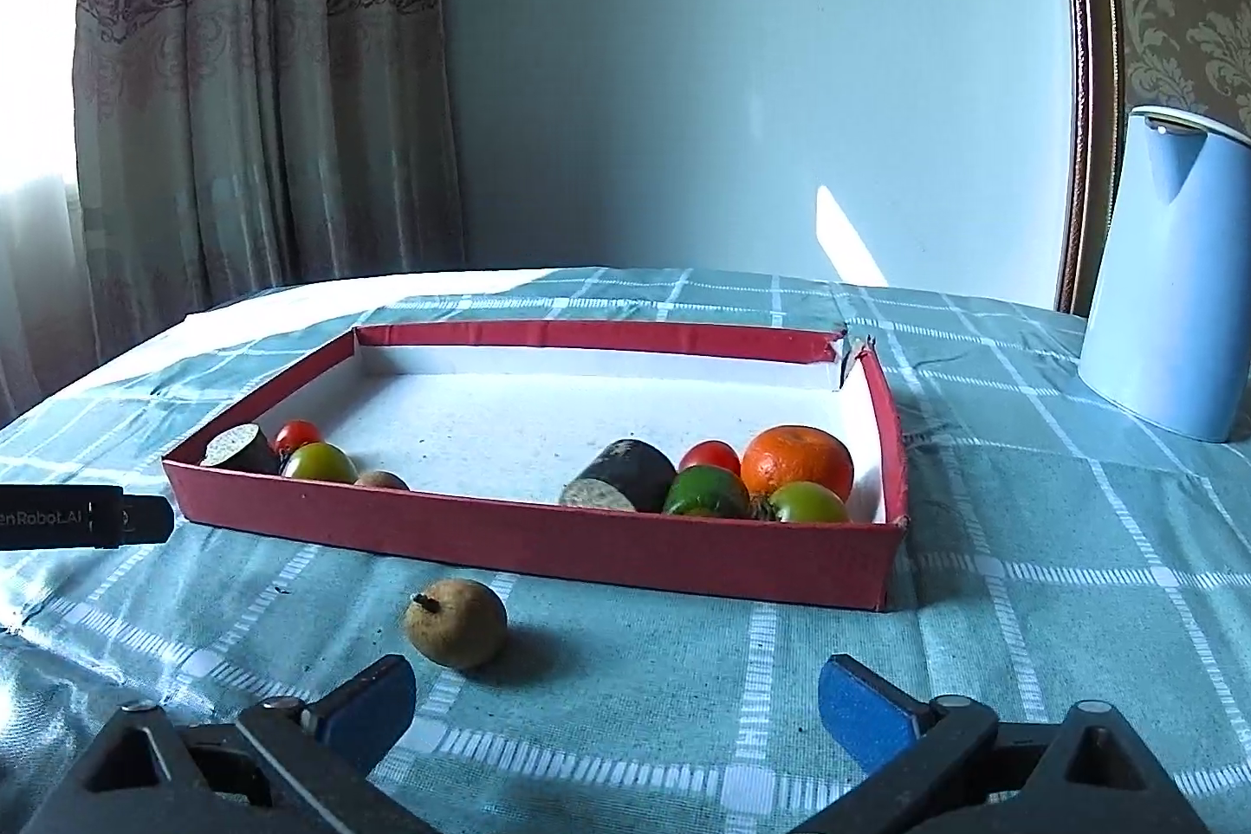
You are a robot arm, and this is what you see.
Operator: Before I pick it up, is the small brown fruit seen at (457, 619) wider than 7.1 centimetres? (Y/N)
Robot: N
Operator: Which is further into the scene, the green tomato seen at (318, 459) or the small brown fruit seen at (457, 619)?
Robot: The more distant is the green tomato.
